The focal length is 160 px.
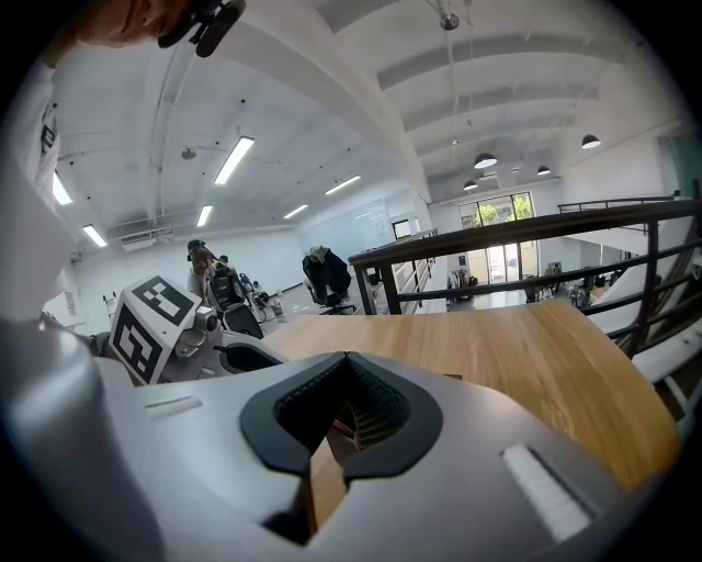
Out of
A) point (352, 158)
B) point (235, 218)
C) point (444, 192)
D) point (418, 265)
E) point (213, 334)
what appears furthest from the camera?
point (444, 192)

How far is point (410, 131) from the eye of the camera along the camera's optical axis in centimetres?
302.6

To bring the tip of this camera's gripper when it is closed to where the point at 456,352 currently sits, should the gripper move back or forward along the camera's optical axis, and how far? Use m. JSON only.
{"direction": "forward", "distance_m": 0.231}

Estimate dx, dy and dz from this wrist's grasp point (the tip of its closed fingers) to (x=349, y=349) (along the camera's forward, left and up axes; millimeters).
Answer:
(382, -1, -179)

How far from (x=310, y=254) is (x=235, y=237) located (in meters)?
4.75

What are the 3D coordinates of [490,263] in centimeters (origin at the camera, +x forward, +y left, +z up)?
(607.5, -622.3, 49.3)

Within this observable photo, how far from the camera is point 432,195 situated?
586.8 cm

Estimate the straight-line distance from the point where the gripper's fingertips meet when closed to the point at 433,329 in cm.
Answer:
45.5

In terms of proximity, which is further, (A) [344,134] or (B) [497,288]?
(A) [344,134]

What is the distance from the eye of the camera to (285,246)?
6299 mm

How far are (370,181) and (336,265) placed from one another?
4.15 metres

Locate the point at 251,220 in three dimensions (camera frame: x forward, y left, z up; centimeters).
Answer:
(519.4, 352.2, 195.0)

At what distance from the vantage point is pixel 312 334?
0.66m

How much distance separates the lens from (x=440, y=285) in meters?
2.65

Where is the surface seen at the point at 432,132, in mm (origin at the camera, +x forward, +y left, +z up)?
(3223, -2111, 3697)

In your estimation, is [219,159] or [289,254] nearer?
[219,159]

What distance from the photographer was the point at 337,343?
0.54m

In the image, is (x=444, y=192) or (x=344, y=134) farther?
(x=444, y=192)

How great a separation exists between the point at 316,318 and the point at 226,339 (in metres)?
0.68

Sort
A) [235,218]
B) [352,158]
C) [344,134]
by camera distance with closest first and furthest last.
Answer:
[344,134]
[352,158]
[235,218]

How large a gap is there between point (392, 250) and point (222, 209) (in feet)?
19.91

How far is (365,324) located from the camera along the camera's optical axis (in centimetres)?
63.4

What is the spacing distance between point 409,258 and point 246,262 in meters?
6.01

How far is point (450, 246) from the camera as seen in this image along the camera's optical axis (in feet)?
1.85

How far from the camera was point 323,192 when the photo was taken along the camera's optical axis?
5.63m

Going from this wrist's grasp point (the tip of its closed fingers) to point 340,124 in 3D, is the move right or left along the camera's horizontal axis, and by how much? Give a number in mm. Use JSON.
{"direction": "left", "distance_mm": 211}

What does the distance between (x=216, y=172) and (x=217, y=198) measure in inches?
49.50
